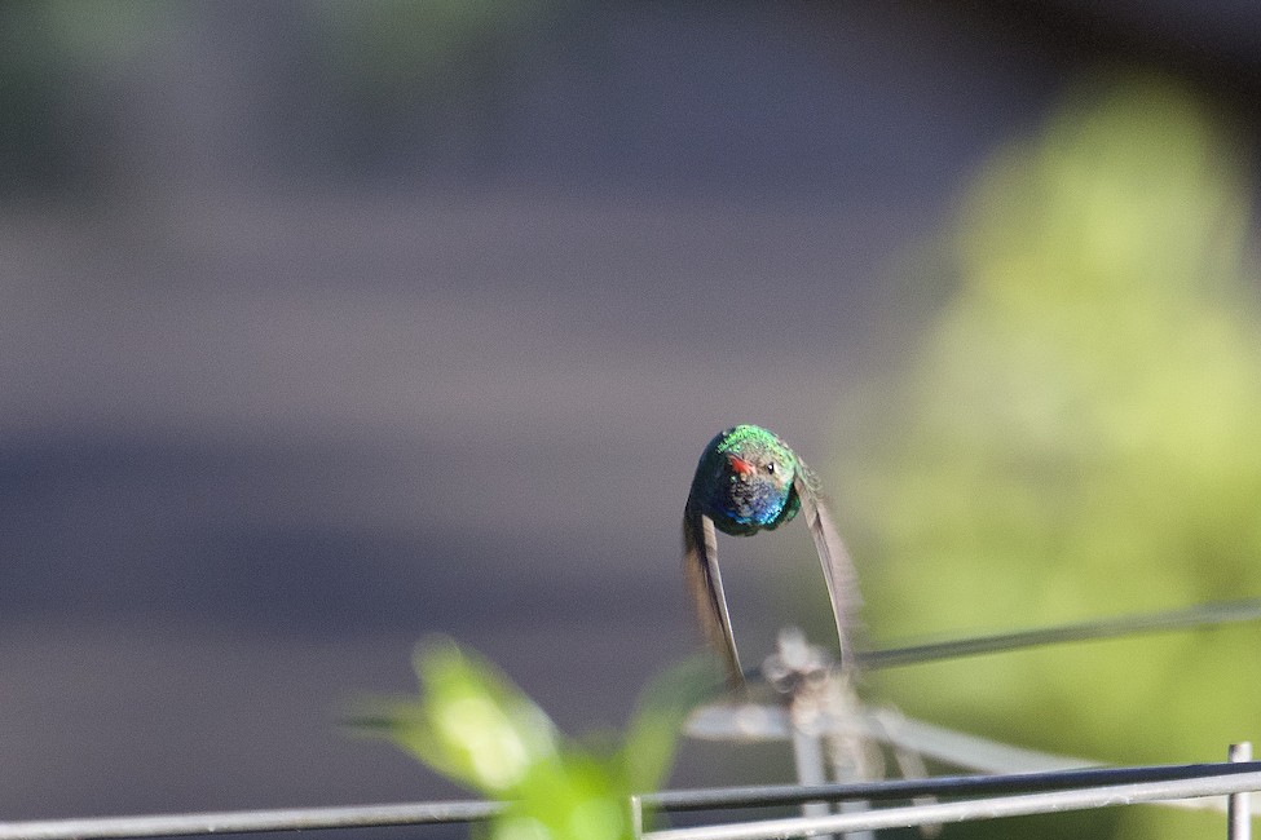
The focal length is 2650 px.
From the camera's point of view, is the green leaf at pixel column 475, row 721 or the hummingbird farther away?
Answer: the hummingbird
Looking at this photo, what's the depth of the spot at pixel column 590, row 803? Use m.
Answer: 0.401 meters
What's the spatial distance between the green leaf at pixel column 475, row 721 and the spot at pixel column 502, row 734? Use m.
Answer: 0.005 meters
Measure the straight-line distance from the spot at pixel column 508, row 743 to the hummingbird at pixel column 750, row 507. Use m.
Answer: 0.147 meters
